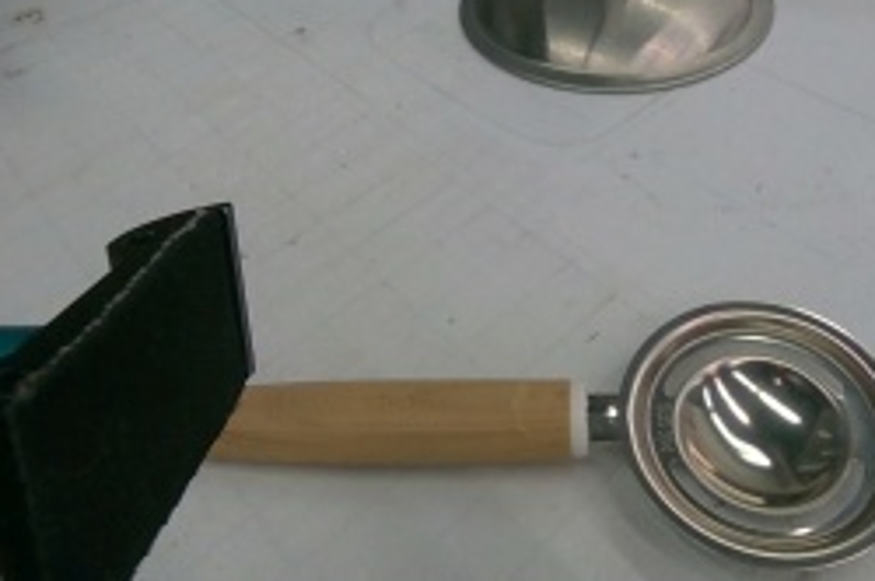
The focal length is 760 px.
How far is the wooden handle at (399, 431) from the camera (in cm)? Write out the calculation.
True size ≈ 2.0 cm
Edge pixels: (399, 383), (399, 463)
Apparent size = 463 − 383 = 80 px
Distance from the camera = focal length × true size / apparent size = 760 × 2.0 / 80 = 19.0 cm
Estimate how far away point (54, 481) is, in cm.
5.5
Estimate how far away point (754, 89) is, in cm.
31.1
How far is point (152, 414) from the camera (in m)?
0.068
